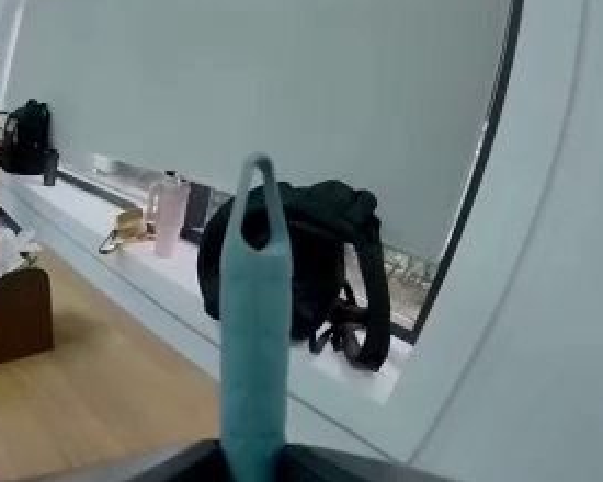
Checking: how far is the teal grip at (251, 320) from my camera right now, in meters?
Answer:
About 0.087 meters from the camera.
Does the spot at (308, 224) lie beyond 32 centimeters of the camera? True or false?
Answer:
true
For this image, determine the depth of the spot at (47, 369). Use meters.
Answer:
I'd say 0.320 meters.
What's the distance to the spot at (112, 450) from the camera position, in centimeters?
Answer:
About 25.2 centimeters from the camera.
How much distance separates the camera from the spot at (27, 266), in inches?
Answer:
I'd estimate 12.2 inches.
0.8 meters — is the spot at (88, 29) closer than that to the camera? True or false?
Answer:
false
